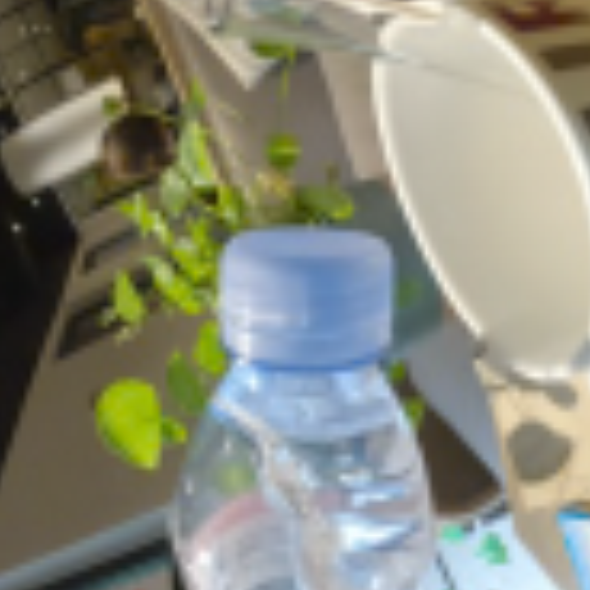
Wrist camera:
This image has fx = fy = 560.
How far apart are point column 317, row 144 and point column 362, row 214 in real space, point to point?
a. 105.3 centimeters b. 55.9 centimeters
a
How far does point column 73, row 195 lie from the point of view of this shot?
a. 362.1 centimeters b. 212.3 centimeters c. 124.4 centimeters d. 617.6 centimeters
d
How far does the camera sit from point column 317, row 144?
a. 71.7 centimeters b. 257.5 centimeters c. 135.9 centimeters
c
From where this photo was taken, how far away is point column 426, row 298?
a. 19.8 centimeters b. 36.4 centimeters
b
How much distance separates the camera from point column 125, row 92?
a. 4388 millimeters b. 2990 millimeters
a
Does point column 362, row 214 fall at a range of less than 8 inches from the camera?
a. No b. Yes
a
